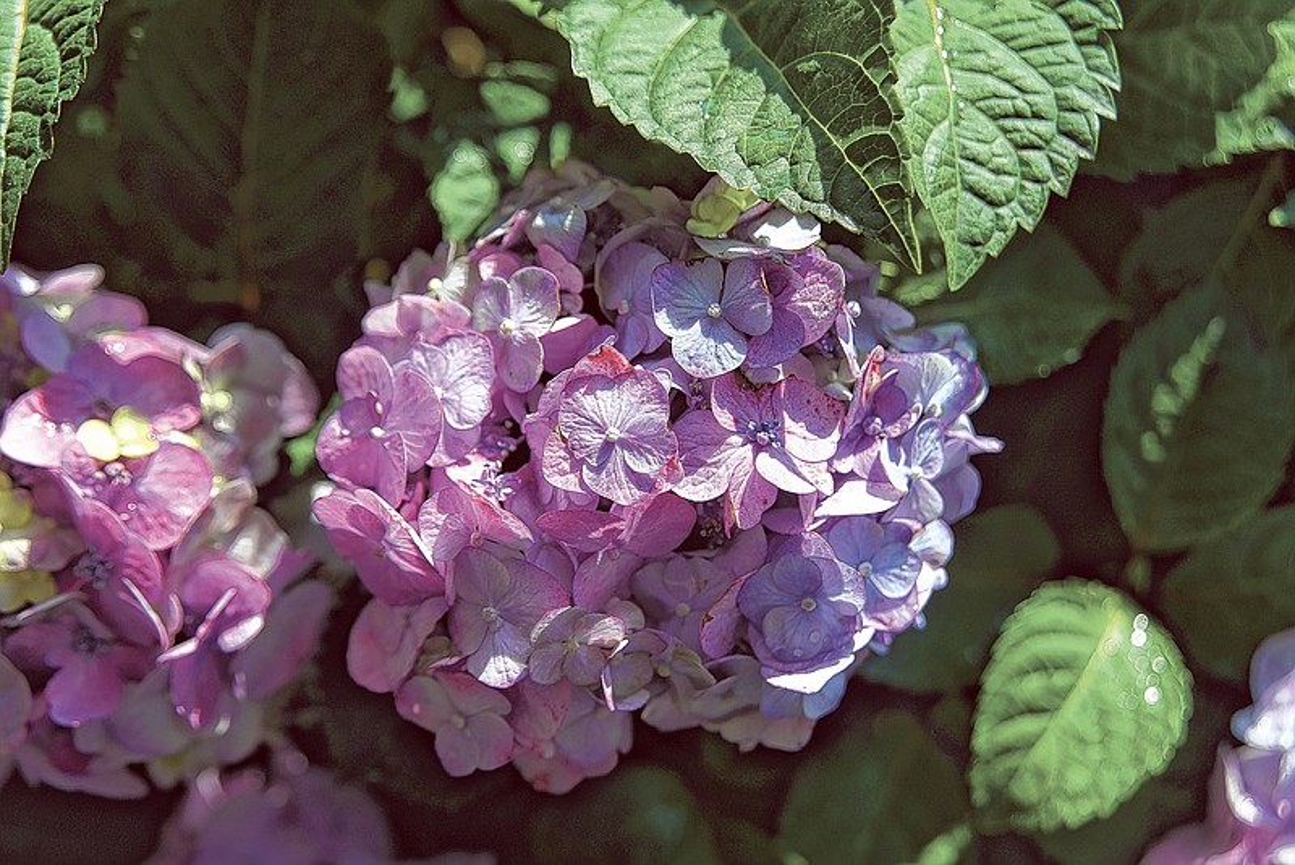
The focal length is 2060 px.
Question: how wide the green leaf at (1074, 708) is?
Answer: 0.05 m

Question: will need to grip the veined petal at (685, 294), how wide is it
Answer: 0.02 m

Question: In terms of distance to the camera, which is greater: the green leaf at (1074, 708) or the veined petal at (685, 294)?
Answer: The green leaf

